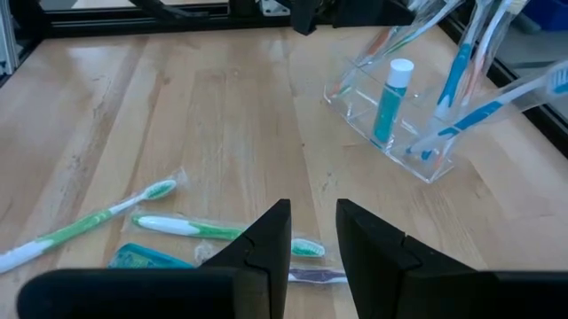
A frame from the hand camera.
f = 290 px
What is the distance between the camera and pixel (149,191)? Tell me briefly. About 283 mm from the camera.
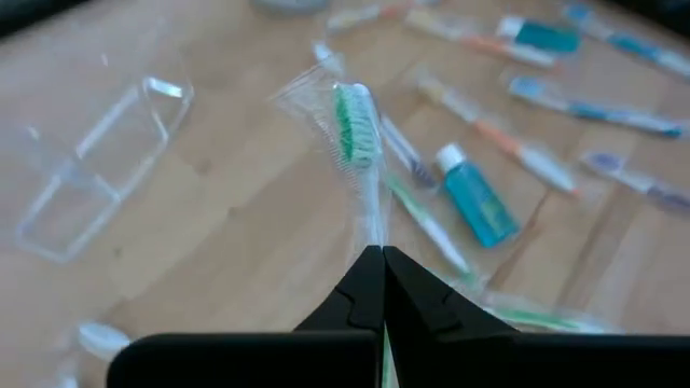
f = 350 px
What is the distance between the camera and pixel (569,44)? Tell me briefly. About 415 mm from the camera.
